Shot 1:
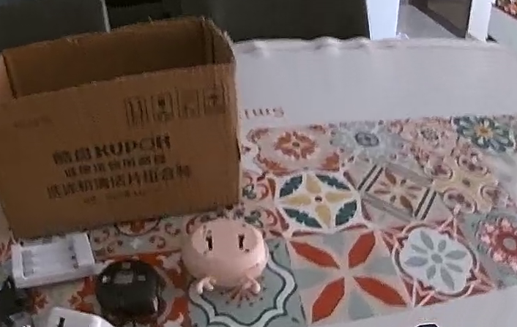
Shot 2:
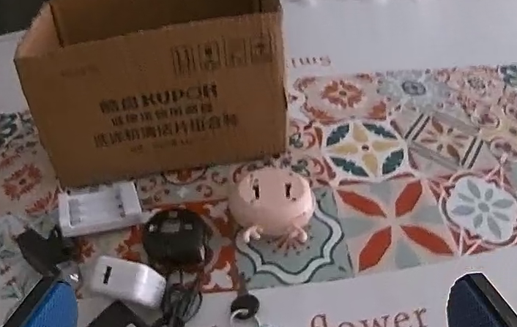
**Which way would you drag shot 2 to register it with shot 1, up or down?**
down

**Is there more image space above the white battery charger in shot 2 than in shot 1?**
no

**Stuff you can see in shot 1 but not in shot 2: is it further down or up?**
up

